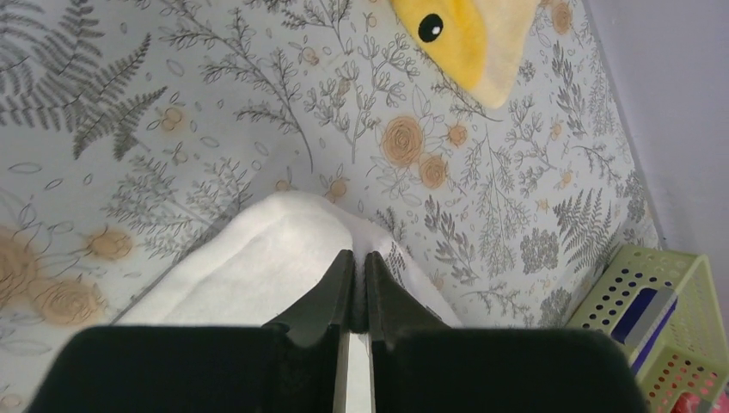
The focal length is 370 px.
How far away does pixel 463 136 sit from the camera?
32.1 centimetres

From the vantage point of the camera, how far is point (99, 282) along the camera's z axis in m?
0.21

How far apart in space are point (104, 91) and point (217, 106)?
5.8 cm

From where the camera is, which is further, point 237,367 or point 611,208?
point 611,208

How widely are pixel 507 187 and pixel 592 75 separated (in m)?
0.16

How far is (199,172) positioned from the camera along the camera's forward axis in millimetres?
227

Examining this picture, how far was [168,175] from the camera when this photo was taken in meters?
0.22

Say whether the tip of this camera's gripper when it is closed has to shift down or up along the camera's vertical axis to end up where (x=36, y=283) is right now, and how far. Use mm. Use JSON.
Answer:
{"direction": "down", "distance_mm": 21}

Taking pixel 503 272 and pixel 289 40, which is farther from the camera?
pixel 503 272

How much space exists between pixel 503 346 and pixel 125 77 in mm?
237

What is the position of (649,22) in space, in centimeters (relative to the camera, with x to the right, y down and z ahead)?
(27.4, -18.1, 35.4)

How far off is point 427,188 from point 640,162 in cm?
33.7

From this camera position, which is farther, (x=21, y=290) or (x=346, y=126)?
(x=346, y=126)

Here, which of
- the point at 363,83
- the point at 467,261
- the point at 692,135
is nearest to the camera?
the point at 363,83

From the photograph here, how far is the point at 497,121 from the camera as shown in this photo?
33.6cm

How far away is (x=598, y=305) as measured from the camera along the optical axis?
44.6 centimetres

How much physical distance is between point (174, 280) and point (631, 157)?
20.28 inches

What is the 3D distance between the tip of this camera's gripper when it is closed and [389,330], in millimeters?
77

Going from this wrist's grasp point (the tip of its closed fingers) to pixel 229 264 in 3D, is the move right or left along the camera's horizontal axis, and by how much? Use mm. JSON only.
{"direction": "left", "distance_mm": 79}

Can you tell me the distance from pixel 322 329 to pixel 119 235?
195 millimetres

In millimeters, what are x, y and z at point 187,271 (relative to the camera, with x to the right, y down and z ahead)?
(-109, 38, 226)

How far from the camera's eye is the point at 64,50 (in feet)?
0.61

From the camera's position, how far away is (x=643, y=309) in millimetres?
411

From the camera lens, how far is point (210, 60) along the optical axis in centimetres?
21.8

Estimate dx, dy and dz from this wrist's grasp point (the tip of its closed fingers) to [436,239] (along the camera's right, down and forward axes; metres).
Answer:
(0.065, 0.007, 0.180)

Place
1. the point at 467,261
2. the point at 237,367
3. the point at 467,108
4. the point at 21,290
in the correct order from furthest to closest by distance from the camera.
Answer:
the point at 467,261, the point at 467,108, the point at 21,290, the point at 237,367

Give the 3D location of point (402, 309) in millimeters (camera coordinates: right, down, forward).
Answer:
(9, 23, 87)
